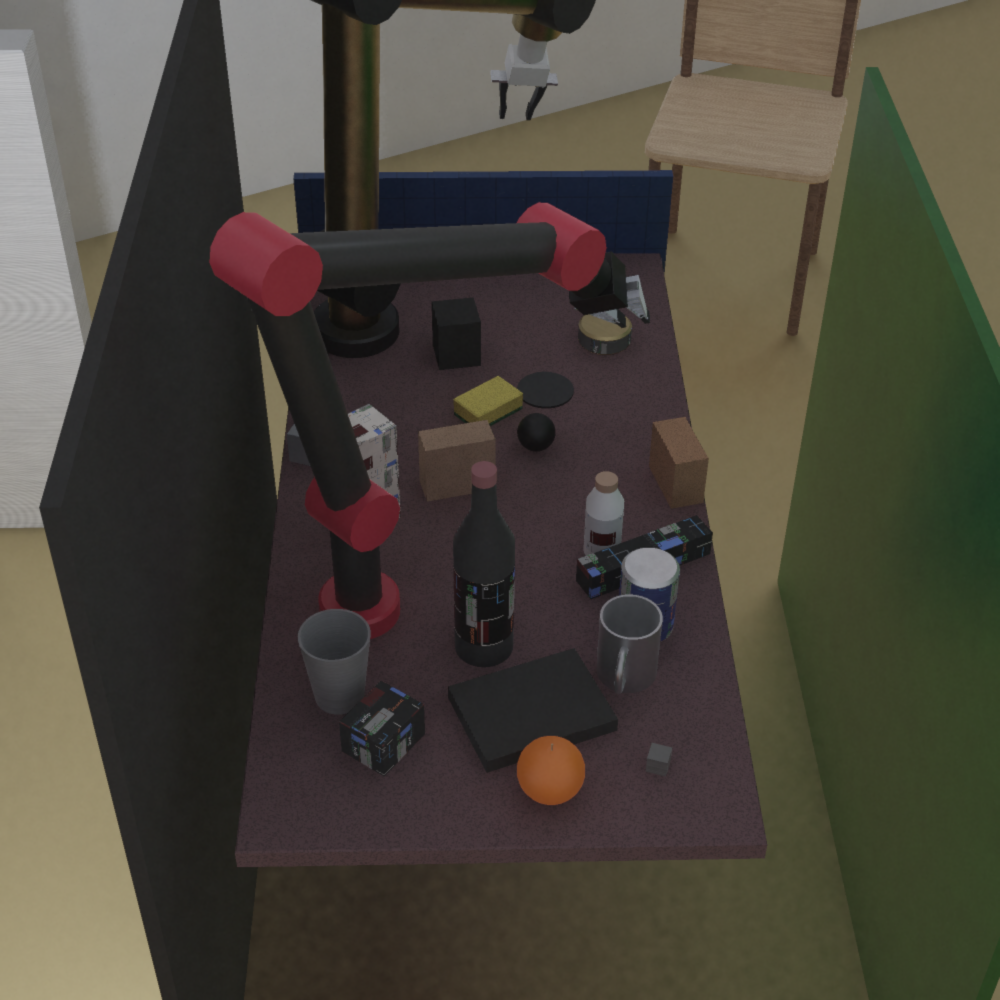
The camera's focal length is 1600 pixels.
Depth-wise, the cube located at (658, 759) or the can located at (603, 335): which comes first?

cube

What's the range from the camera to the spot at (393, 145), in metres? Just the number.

4.61

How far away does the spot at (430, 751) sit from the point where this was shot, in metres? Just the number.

1.94

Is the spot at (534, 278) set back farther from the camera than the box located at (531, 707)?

Yes

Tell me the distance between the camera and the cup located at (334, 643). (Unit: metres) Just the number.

1.99

